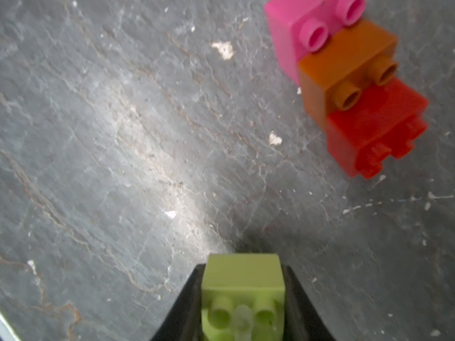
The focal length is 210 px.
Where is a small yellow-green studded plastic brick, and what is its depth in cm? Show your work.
Pixel: (243, 290)
Edges: (201, 297), (284, 297)
Apparent size = 284 - 201 = 83 px
True size ≈ 3.1 cm
Depth = focal length * true size / apparent size = 210 * 3.1 / 83 = 7.8 cm
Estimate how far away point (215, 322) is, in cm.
7.4
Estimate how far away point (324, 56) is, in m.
0.083
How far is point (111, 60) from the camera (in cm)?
11.0
